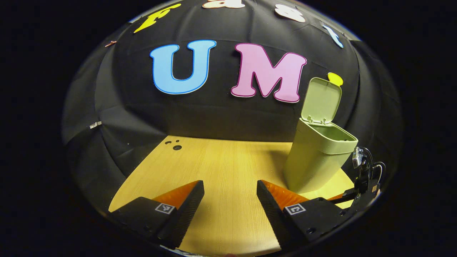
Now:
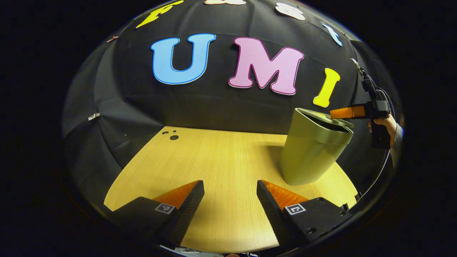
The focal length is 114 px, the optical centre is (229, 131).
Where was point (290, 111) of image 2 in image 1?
[294, 120]
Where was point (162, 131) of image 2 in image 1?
[165, 141]
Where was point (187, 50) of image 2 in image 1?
[187, 58]
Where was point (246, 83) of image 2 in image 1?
[249, 92]
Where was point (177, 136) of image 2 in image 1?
[181, 146]
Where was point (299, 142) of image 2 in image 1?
[304, 150]
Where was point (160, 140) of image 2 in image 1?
[164, 150]
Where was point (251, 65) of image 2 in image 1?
[254, 72]
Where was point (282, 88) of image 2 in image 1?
[286, 96]
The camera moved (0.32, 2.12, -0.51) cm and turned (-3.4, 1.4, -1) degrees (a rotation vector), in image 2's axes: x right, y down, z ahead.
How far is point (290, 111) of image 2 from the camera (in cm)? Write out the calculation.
Same point in image 1: (294, 120)
Lens distortion: too large to triangulate
Estimated depth: about 54.8 cm
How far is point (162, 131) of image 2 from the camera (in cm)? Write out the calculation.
Same point in image 1: (165, 141)
Lens distortion: too large to triangulate
Estimated depth: about 63.6 cm
